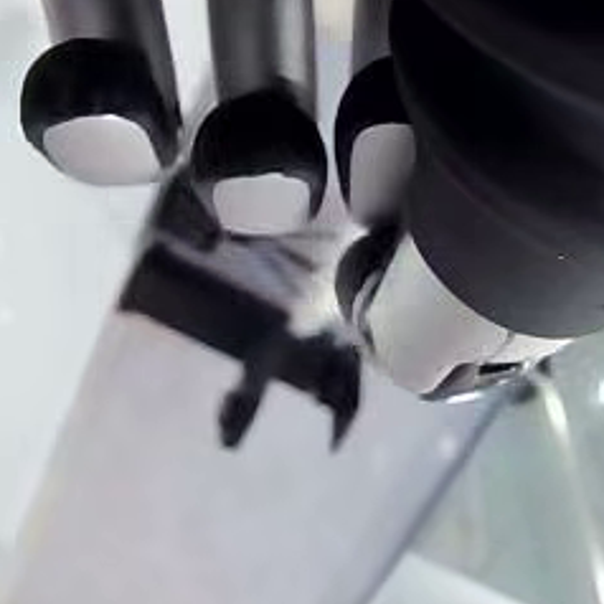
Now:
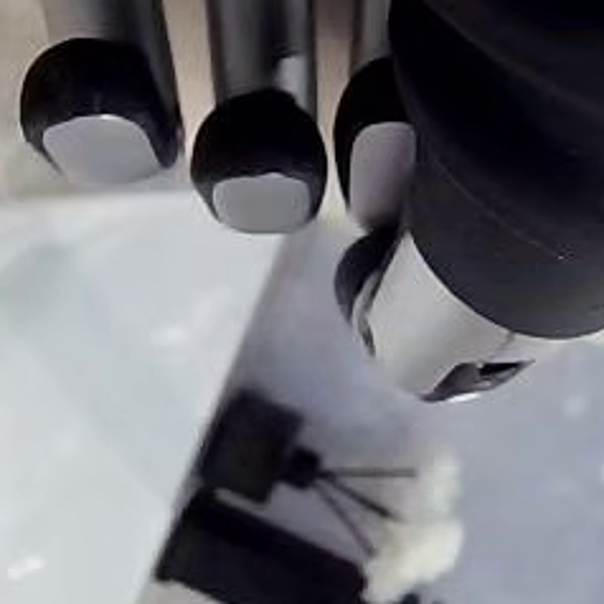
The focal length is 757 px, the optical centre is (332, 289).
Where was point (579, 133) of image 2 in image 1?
on the gripper
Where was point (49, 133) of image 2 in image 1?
on the gripper
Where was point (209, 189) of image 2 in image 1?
on the gripper
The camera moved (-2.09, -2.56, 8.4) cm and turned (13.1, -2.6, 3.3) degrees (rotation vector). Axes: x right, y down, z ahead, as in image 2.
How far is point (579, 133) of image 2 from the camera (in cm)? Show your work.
In image 1: it moves with the camera, so can't triangulate
Depth by eye ≈ 6.7 cm
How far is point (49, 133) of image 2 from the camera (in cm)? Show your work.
In image 1: it moves with the camera, so can't triangulate
Depth by eye ≈ 10.7 cm
